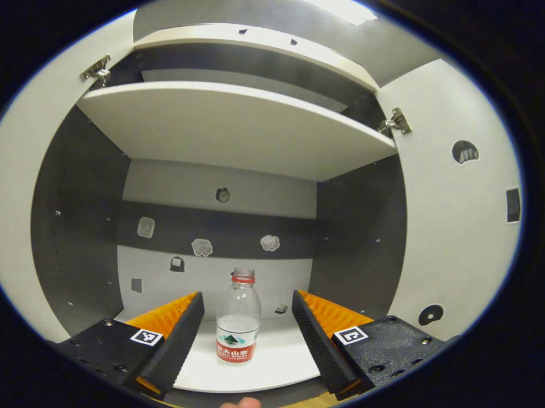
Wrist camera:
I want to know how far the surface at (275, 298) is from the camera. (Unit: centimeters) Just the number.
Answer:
41.9
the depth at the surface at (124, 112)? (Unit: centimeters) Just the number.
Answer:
16.2
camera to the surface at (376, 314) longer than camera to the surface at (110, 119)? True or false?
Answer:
True.
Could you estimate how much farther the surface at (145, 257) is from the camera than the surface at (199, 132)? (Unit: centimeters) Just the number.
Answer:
6.8
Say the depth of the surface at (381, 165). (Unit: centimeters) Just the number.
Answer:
29.3
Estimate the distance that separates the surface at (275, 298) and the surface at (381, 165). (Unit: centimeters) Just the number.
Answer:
43.1
